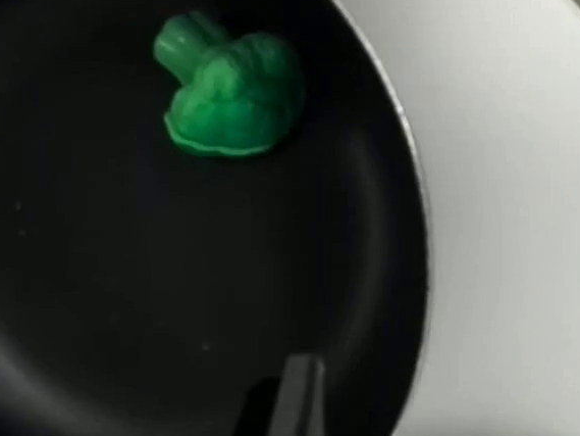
Query: The green broccoli-like toy — how wide is it in reality, in cm? Roughly is fine.
Result: Approx. 5 cm
